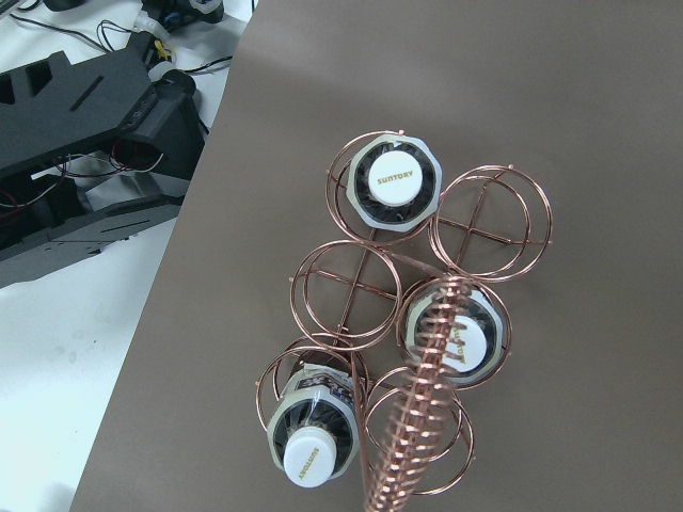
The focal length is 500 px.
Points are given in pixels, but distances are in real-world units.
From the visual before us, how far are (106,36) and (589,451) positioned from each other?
0.729 m

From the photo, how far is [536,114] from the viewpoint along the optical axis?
478mm

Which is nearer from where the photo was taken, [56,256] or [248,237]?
[248,237]

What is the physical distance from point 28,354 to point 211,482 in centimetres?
30.3

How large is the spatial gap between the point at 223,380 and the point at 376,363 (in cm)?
16.0

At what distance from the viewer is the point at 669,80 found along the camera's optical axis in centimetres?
46.4

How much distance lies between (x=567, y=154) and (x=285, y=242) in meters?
0.288

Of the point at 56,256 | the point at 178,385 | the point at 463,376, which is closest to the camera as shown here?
the point at 463,376

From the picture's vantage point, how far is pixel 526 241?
48.0 cm

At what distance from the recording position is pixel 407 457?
322mm

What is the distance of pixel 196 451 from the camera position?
0.522 meters

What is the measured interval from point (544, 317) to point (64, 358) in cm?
57.3

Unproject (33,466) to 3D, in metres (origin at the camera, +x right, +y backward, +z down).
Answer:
(-0.385, -0.615, 0.259)

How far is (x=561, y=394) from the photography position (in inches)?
19.05

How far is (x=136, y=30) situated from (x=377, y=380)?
491 millimetres

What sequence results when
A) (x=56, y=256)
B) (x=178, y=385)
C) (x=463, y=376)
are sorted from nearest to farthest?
1. (x=463, y=376)
2. (x=178, y=385)
3. (x=56, y=256)

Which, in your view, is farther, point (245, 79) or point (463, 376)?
point (245, 79)

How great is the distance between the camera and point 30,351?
62.8 centimetres

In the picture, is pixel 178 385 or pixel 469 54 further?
pixel 178 385

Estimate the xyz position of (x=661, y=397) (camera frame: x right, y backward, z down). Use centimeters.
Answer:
(30.6, -47.4, 13.3)

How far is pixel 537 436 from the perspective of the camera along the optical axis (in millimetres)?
487

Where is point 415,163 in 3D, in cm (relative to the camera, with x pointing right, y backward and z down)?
(4.6, -30.8, -5.9)

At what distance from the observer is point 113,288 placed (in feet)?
2.062
